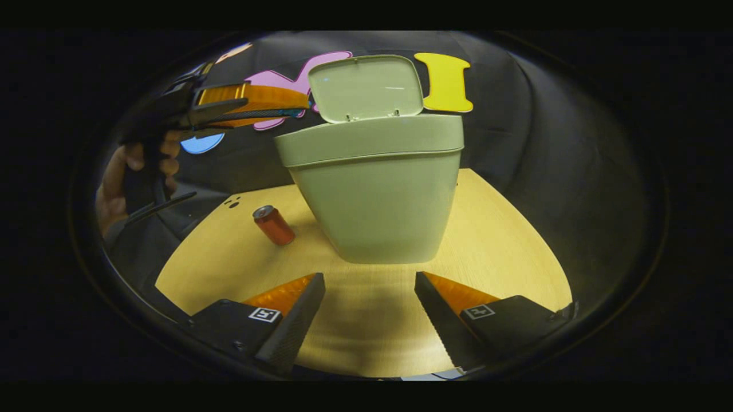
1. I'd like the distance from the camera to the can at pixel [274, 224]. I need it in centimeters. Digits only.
34.5
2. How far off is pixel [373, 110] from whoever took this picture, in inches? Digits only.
10.7
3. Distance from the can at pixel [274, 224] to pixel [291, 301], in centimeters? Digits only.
30.1
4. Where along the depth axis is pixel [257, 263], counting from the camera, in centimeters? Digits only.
34.6
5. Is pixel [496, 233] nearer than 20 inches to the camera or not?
yes
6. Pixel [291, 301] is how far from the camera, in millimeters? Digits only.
93
